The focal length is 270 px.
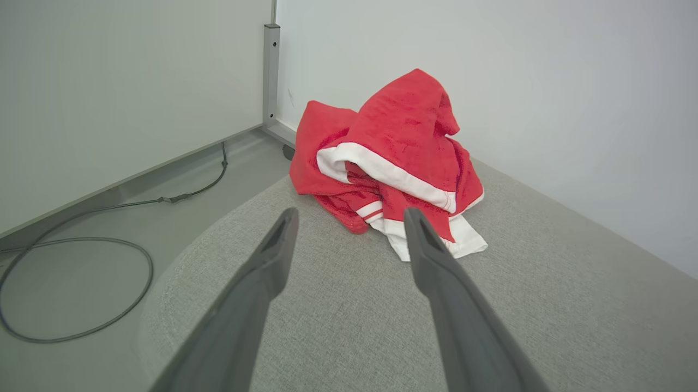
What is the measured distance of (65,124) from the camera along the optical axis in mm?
445

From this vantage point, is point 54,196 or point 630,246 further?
point 54,196

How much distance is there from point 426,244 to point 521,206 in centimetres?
36.0

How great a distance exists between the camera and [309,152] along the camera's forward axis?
28.8cm

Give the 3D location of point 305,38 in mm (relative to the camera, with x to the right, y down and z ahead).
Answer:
(-111, -401, 718)

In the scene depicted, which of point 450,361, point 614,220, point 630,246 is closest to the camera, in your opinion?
point 450,361

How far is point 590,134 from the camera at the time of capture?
0.487 metres

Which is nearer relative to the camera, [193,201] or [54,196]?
[54,196]

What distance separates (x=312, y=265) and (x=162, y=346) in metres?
0.136

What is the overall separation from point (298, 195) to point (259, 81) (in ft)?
1.917

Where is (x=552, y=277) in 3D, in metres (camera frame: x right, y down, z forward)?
(0.222, 0.098, 0.277)

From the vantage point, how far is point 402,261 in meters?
0.260

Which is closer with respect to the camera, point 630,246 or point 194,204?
point 630,246

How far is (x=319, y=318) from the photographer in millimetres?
219

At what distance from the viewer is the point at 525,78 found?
505mm

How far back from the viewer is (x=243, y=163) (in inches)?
32.06

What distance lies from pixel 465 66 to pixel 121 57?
66.4cm

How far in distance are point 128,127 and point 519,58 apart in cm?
79.4

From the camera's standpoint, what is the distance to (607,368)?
0.215 m

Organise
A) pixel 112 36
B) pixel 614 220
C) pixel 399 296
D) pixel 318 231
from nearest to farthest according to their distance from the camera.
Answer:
1. pixel 399 296
2. pixel 318 231
3. pixel 112 36
4. pixel 614 220

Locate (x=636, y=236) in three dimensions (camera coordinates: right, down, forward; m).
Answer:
(0.600, 0.104, 0.516)

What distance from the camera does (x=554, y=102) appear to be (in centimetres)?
49.7

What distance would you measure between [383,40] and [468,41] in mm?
187
